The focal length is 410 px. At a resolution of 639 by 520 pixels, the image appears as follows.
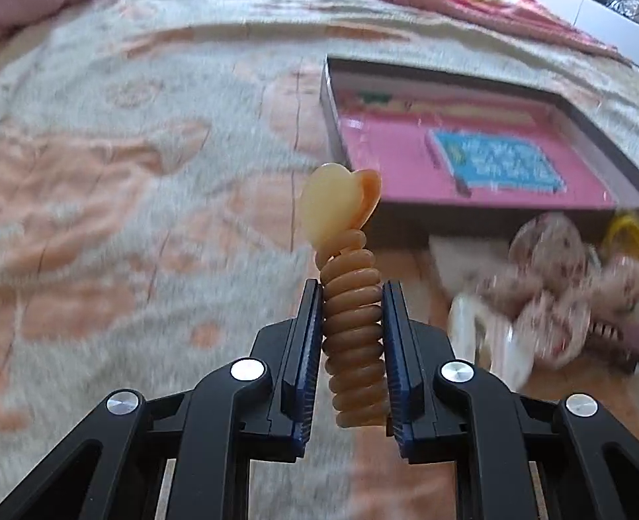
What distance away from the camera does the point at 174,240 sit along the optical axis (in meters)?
0.234

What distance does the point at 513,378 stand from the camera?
16.1 cm

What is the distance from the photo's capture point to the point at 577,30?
0.886m

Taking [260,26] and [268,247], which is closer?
[268,247]

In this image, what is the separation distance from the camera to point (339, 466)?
0.154m

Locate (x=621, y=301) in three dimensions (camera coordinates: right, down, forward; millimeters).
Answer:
(166, 30, 182)

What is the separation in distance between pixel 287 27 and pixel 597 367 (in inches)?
21.20

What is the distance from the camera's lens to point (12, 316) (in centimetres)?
17.9

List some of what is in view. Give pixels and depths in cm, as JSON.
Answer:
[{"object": "bed", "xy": [53, 205], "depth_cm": 24.4}, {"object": "pale heart charm", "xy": [348, 305], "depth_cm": 11.0}]

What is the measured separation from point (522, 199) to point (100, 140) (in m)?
0.363

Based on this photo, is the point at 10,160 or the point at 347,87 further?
the point at 347,87

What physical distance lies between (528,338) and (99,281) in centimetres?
22.1

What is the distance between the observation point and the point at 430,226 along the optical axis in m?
0.243

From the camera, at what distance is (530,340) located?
6.51 inches

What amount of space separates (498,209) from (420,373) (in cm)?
19.0

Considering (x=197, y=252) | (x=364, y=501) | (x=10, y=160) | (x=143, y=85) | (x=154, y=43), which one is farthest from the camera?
(x=154, y=43)

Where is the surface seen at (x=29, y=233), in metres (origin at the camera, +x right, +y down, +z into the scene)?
(-0.193, -0.009, 0.220)

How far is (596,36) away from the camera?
142.2 centimetres
